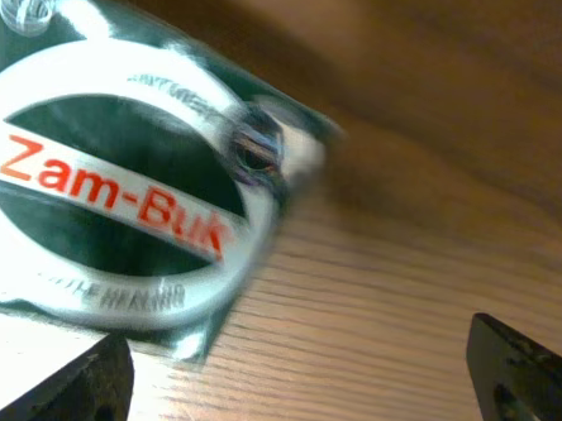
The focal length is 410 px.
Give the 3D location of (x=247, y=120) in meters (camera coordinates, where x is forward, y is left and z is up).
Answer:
(0.079, 0.006, 0.017)

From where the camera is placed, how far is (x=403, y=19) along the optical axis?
10.0 centimetres

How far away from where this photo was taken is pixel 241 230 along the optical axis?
0.09 meters

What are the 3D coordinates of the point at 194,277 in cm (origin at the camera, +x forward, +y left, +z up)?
(8.7, 1.8, -1.4)

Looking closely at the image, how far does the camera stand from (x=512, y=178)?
121 millimetres

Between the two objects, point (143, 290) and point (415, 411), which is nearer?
point (143, 290)

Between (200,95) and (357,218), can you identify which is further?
(357,218)

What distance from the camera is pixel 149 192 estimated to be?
7.9 centimetres

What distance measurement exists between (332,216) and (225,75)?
54 mm

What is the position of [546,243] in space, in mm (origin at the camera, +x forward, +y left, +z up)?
(131, -86, -11)

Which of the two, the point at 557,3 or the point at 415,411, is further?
the point at 415,411

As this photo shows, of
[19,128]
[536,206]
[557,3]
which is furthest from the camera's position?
[536,206]

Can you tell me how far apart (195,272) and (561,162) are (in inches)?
4.42

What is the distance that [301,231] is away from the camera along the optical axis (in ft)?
0.38

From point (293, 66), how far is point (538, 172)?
0.268 ft

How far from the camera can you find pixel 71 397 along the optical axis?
0.07m

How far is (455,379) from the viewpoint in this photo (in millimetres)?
145

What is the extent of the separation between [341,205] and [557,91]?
7.0 centimetres

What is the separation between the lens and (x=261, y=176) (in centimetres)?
8.4

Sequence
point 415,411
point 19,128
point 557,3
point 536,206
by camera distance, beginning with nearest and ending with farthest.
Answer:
point 19,128 → point 557,3 → point 536,206 → point 415,411

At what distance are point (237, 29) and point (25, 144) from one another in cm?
5.2

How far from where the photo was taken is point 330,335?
12.9cm

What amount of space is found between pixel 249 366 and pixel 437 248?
0.07 m
